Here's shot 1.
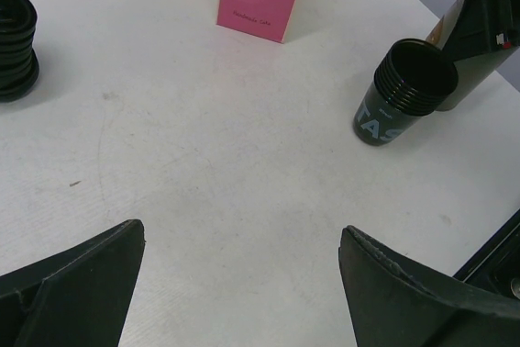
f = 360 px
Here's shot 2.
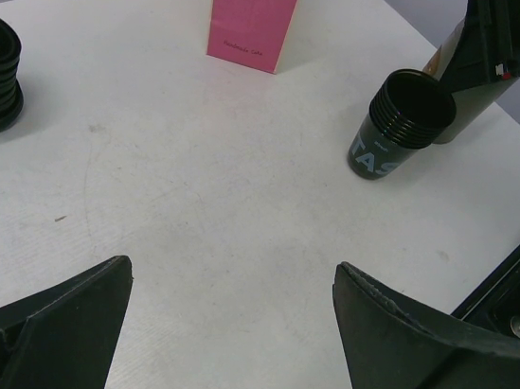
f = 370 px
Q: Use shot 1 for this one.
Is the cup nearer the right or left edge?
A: right
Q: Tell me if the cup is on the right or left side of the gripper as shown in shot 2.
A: right
